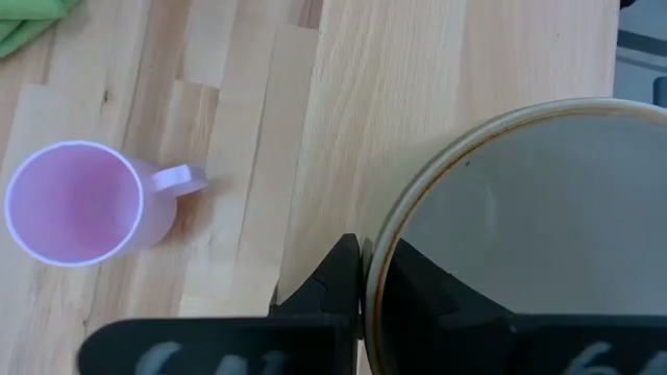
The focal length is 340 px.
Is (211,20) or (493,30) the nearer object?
(493,30)

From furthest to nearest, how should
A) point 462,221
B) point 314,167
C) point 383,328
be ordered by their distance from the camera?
point 314,167 > point 462,221 > point 383,328

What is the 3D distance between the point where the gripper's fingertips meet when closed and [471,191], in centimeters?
4.3

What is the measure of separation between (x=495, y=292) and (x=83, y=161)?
0.949 feet

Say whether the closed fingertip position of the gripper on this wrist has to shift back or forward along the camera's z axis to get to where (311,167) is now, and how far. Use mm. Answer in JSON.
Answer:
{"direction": "forward", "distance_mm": 83}

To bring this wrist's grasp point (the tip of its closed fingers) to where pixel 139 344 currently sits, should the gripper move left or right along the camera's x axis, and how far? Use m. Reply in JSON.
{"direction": "left", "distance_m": 0.031}

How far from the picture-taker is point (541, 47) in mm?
215

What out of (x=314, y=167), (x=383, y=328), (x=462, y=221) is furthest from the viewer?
(x=314, y=167)

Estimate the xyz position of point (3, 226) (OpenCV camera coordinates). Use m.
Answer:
(-0.300, 0.032, 0.301)

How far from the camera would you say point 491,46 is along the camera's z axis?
0.211 metres

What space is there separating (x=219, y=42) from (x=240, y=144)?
0.106 metres

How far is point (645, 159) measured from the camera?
0.108 m

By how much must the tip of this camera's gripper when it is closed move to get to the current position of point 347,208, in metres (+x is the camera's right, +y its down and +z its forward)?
(-0.004, -0.009, 0.084)

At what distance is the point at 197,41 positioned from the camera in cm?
33.4

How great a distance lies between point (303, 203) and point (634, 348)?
0.163 m

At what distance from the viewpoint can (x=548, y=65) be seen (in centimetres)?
21.5

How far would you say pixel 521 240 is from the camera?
4.93 inches

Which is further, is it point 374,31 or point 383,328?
point 374,31

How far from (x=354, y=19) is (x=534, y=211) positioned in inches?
5.87

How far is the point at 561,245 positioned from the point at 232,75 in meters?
0.313

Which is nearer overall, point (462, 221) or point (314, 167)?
point (462, 221)

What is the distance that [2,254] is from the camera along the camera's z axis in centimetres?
29.9

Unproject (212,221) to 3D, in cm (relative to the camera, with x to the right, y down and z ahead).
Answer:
(-12.0, 2.9, 32.5)

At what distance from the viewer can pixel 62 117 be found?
12.32 inches

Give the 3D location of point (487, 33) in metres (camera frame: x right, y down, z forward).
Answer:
(0.095, -0.099, 0.211)

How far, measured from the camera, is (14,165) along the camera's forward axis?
0.305 meters

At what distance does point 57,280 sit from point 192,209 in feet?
0.437
